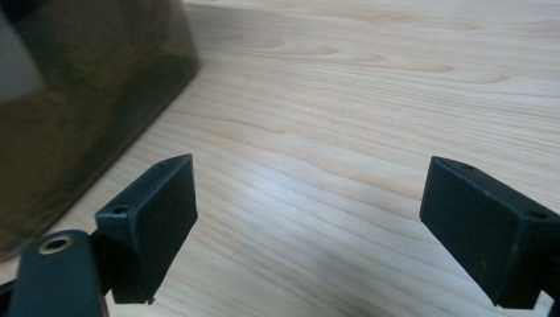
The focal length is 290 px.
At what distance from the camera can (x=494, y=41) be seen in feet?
0.696

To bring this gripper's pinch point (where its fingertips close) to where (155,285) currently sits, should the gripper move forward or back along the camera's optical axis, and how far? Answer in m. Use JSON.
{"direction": "back", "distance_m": 0.040}

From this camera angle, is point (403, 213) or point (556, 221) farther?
point (403, 213)

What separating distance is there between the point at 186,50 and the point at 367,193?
174 millimetres

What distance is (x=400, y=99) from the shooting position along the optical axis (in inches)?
7.45

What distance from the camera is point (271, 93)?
0.211 metres

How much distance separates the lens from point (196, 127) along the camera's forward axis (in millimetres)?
200

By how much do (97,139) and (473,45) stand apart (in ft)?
0.886

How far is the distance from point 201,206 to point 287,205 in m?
0.049

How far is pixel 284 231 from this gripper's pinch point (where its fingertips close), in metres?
0.047

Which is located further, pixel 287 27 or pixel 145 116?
pixel 287 27

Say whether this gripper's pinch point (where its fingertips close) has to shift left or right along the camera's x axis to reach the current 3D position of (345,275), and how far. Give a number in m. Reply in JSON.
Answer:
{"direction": "right", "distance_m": 0.021}

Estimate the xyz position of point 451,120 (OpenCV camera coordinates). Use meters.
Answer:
(0.104, -0.023, 0.173)

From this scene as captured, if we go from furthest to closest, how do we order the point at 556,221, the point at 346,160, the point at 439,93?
1. the point at 439,93
2. the point at 346,160
3. the point at 556,221

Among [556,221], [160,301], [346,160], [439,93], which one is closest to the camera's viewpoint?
[556,221]

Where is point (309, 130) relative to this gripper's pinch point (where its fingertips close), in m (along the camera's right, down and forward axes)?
(0.010, -0.025, 0.072)

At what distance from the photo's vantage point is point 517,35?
0.698 feet

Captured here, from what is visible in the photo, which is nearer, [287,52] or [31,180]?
[31,180]

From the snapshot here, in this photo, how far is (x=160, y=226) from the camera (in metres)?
0.075

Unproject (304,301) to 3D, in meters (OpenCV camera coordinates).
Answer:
(0.011, 0.063, 0.126)

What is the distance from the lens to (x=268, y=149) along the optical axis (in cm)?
18.0

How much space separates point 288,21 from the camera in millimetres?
271

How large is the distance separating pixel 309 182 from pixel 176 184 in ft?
0.300

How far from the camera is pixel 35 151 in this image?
0.488ft

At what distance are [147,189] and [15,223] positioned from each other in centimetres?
13.5

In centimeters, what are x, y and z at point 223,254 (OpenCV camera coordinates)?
(-2.8, 4.8, 14.4)

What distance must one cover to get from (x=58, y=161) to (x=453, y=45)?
10.88 inches
